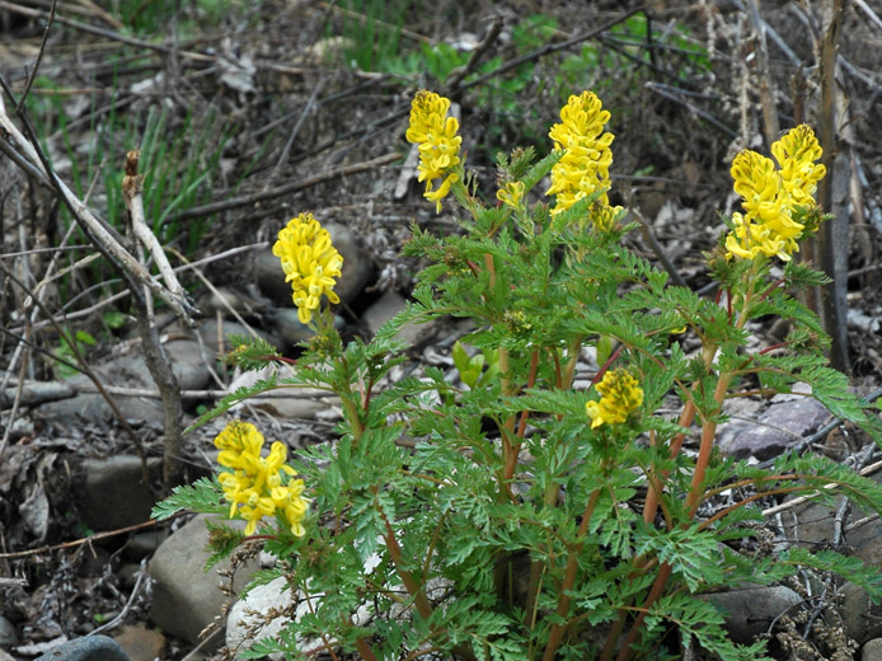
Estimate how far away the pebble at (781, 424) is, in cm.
361.9
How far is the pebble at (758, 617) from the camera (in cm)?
261.9
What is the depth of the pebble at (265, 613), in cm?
327.1
